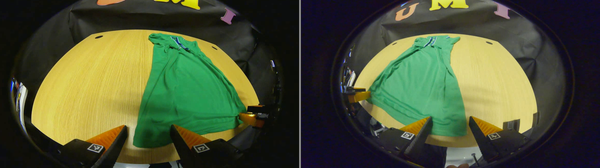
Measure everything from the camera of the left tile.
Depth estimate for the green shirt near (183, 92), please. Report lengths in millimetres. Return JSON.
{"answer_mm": 178}
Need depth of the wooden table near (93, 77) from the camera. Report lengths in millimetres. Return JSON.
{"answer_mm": 188}
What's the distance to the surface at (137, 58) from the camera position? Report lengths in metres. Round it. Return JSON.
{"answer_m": 0.25}
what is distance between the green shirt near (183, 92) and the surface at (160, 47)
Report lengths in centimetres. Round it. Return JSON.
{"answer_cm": 22}
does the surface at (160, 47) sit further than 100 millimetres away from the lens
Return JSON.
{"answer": true}
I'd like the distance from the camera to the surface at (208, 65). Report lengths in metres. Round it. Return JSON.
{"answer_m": 0.25}
